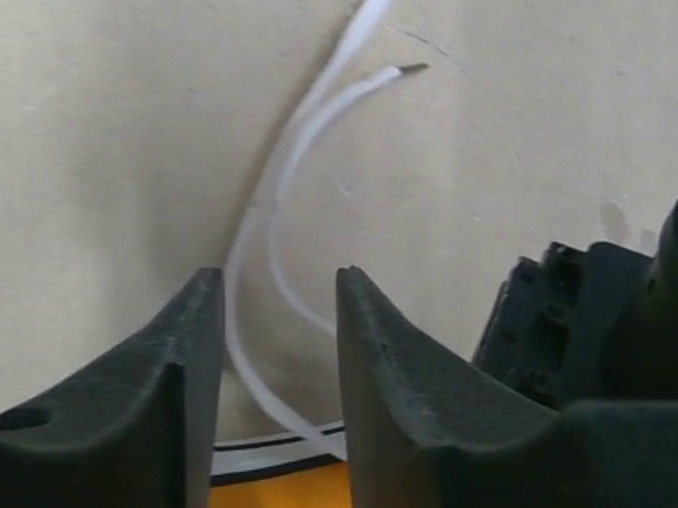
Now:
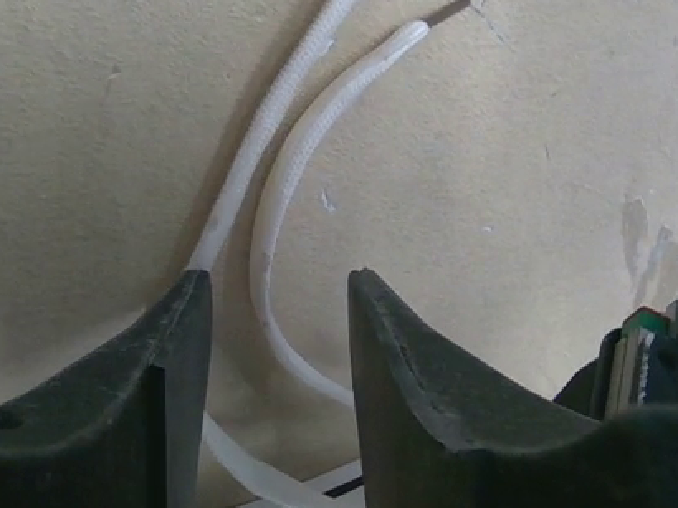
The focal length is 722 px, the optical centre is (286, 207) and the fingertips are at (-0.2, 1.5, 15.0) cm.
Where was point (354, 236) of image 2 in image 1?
[365, 215]
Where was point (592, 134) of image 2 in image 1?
[558, 146]
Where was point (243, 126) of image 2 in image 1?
[278, 130]
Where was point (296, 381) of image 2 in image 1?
[307, 324]
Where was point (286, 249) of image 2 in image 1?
[315, 220]
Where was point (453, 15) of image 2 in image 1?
[424, 56]
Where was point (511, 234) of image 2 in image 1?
[499, 224]
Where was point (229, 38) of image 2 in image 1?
[264, 71]
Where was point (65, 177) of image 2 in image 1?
[157, 163]
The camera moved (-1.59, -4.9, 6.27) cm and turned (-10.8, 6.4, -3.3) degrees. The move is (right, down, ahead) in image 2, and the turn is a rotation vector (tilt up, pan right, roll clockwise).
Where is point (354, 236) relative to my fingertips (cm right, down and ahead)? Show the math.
Match in image 1: (365, 215)
Lens distortion: small
Without the rotation = (365, 215) rotated by (10.8, -6.4, 3.3) degrees = (288, 80)
Shift in y = 80 - 236 = -156 px
Pixels from centre = 80 - 207 = -127 px
Depth = (focal length * move down - pixels from centre * move ahead) / shift = (722 * (-4.9) - (-127) * 6.27) / (-156) = (-3537.8 - (-796.29)) / (-156) = -2741.51 / (-156) = 17.6 cm
Right of the camera = (x - centre x) * depth / focal length = (354 - 286) * 17.6 / 722 = 1.7 cm
Down from the camera = (y - centre y) * depth / focal length = (236 - 207) * 17.6 / 722 = 0.7 cm
Offset = (right, down, depth) - fingertips = (1.7, 0.7, 17.6) - (-0.2, 1.5, 15.0) = (1.9, -0.8, 2.6) cm
Between the fingers? no
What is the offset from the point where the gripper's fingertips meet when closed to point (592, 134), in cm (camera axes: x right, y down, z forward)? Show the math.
Match in image 1: (558, 146)
Lens distortion: small
Without the rotation = (558, 146) rotated by (10.8, -6.4, 3.3) degrees = (483, 23)
Shift in y = 23 - 134 = -111 px
Pixels from centre = 23 - 207 = -184 px
Depth = (focal length * move down - pixels from centre * move ahead) / shift = (722 * (-4.9) - (-184) * 6.27) / (-111) = (-3537.8 - (-1153.68)) / (-111) = -2384.12 / (-111) = 21.5 cm
Right of the camera = (x - centre x) * depth / focal length = (592 - 286) * 21.5 / 722 = 9.1 cm
Down from the camera = (y - centre y) * depth / focal length = (134 - 207) * 21.5 / 722 = -2.2 cm
Offset = (right, down, depth) - fingertips = (9.1, -2.2, 21.5) - (-0.2, 1.5, 15.0) = (9.3, -3.7, 6.5) cm
Between the fingers? no
